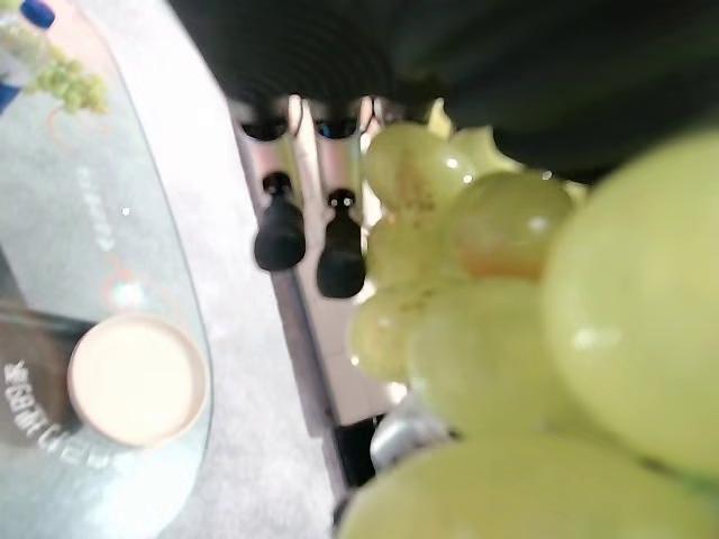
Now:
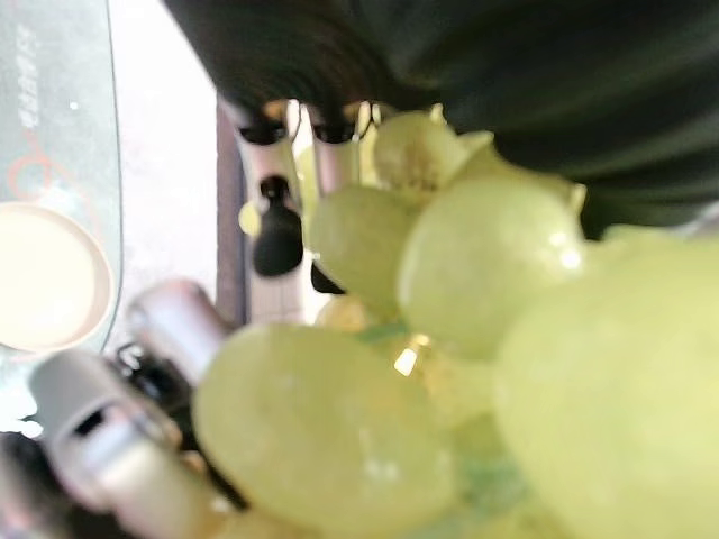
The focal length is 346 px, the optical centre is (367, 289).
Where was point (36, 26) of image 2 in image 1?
[86, 160]
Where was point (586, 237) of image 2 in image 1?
moved
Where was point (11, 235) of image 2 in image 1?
[114, 345]
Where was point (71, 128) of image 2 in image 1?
[137, 237]
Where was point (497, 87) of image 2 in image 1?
on the gripper
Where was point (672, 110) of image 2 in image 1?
on the gripper
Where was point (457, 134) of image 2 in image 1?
on the gripper
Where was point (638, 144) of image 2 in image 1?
on the gripper
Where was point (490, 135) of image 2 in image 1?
on the gripper
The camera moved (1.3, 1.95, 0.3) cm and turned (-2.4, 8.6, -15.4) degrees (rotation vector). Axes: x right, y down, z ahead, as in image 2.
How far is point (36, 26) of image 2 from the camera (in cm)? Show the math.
Match in image 1: (86, 160)
Lens distortion: too large to triangulate
Depth ≈ 50.8 cm
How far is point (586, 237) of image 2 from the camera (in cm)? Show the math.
Match in image 1: it moved, so can't triangulate
Depth ≈ 7.0 cm
